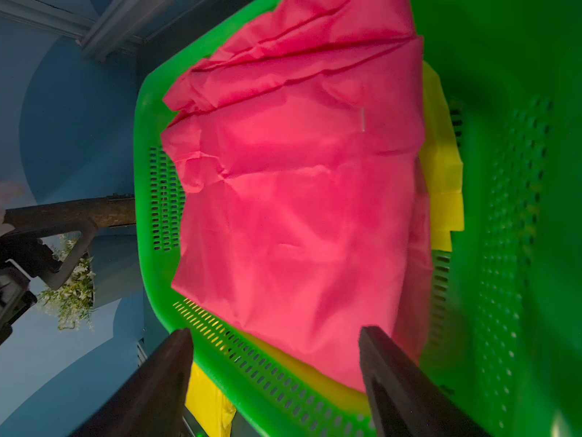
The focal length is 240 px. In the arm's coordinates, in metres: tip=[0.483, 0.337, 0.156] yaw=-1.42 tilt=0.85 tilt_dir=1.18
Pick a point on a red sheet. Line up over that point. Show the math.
Red sheet: at (295, 135)
Where the gripper would land: (345, 303)
Offset right in the picture ~ -0.028 m
Offset up in the picture ~ 0.089 m
Picture right, in the arm's axes = (cos(yaw), sin(yaw)) = (cos(-1.42), sin(-1.42)) = (0.150, -0.989)
Picture up, in the arm's axes = (-sin(yaw), cos(yaw)) = (0.989, 0.150)
Move = offset right * picture right + offset up * picture up = -0.028 * (0.150, -0.989) + 0.089 * (0.989, 0.150) = (0.084, 0.041) m
Goal = tip + move = (0.483, 0.337) + (0.084, 0.041) = (0.567, 0.378) m
Distance to move = sqrt(0.084**2 + 0.041**2) = 0.093 m
Lined up before moving (within 0.02 m)? 0.093 >= 0.02, so no
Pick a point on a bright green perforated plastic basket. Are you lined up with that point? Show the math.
Bright green perforated plastic basket: at (520, 355)
Where the gripper would land: (345, 303)
Offset right in the picture ~ 0.071 m
Offset up in the picture ~ -0.006 m
Picture right, in the arm's axes = (cos(yaw), sin(yaw)) = (cos(-1.42), sin(-1.42)) = (0.150, -0.989)
Picture up, in the arm's axes = (-sin(yaw), cos(yaw)) = (0.989, 0.150)
Move = offset right * picture right + offset up * picture up = 0.071 * (0.150, -0.989) + (-0.006) * (0.989, 0.150) = (0.005, -0.071) m
Goal = tip + move = (0.483, 0.337) + (0.005, -0.071) = (0.488, 0.266) m
Distance to move = sqrt(0.005**2 + (-0.071)**2) = 0.071 m
Lined up (within 0.02 m)? 0.071 >= 0.02, so no
